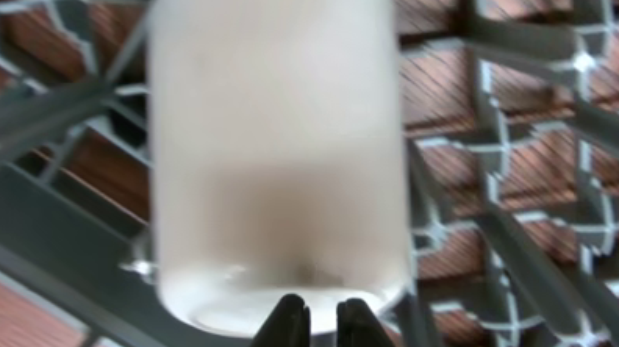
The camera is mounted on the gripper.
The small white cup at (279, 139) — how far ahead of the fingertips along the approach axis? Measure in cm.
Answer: 2.7 centimetres
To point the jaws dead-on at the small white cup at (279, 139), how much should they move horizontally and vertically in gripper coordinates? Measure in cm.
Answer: 0.9 centimetres left / 2.4 centimetres up
